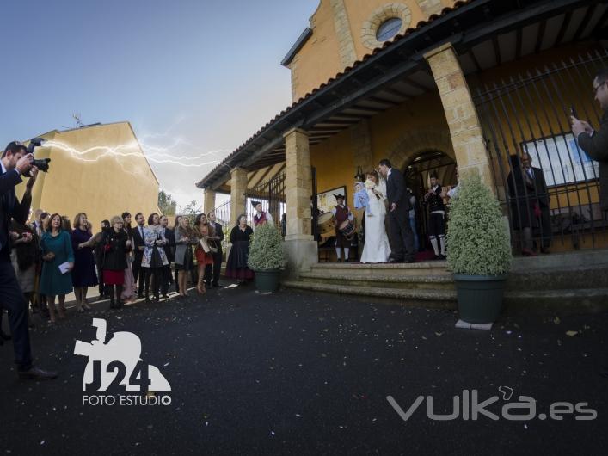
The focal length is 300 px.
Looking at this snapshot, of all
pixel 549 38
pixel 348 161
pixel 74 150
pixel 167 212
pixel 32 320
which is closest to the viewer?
pixel 32 320

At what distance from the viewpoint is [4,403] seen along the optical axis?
216 centimetres

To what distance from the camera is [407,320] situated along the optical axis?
372 centimetres

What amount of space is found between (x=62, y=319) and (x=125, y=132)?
1690 centimetres

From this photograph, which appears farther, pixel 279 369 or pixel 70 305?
pixel 70 305

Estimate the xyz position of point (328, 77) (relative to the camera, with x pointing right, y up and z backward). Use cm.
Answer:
(83, 534, -1071)

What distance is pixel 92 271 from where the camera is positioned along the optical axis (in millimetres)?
5484

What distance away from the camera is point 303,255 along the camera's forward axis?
6969 mm

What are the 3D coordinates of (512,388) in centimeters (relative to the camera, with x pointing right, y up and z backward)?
(147, -114, -221)

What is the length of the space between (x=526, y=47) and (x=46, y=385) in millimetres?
9338

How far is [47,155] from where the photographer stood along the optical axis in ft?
43.2

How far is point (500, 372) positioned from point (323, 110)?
20.3 ft

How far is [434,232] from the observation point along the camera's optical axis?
22.2 ft

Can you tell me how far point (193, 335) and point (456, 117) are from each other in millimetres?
5070

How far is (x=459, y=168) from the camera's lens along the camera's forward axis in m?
4.83

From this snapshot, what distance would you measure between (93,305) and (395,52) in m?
7.66

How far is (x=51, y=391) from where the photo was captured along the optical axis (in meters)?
2.32

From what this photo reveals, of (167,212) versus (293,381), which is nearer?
(293,381)

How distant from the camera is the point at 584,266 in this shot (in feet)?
12.6

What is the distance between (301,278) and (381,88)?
4.29 metres

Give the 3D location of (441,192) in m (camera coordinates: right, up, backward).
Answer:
(2.97, 0.77, -6.70)

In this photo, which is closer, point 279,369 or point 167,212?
point 279,369

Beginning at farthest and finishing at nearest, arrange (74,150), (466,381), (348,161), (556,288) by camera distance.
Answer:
(74,150)
(348,161)
(556,288)
(466,381)
